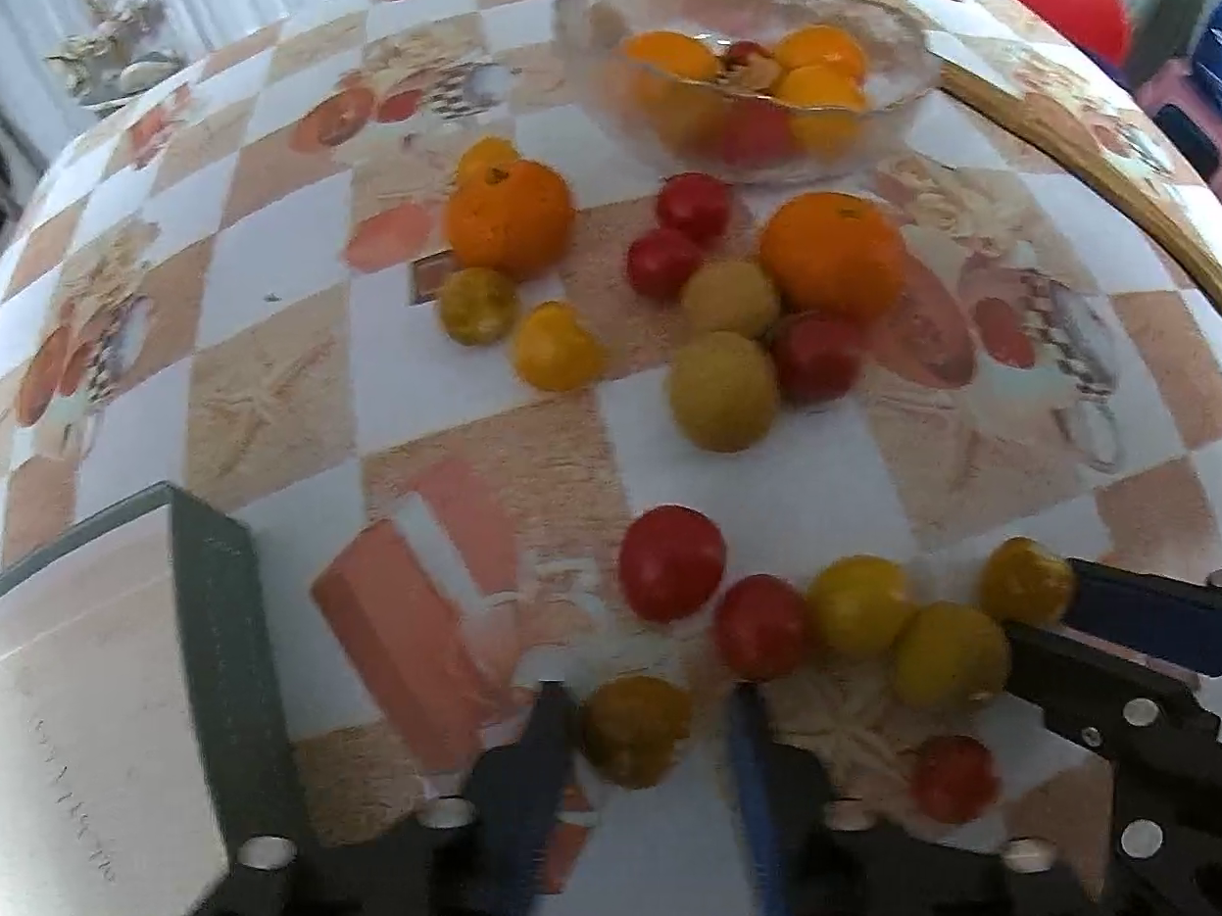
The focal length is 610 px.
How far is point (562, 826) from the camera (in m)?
0.121
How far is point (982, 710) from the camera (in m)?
0.127
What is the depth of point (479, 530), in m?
0.139
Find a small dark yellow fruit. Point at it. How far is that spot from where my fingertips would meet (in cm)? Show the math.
Where the fingertips would meet: at (647, 702), depth ≈ 13.1 cm
Small dark yellow fruit: at (637, 726), depth ≈ 11.0 cm
Ahead = object depth - fingertip depth = 11.0 - 13.1 = -2.1 cm
Right of the fingertips ≈ -0.2 cm
Down from the fingertips ≈ -0.1 cm
Straight-line distance = √(ahead² + right² + down²) = √((-2.1)² + (-0.2)² + (-0.1)²) = 2.1 cm
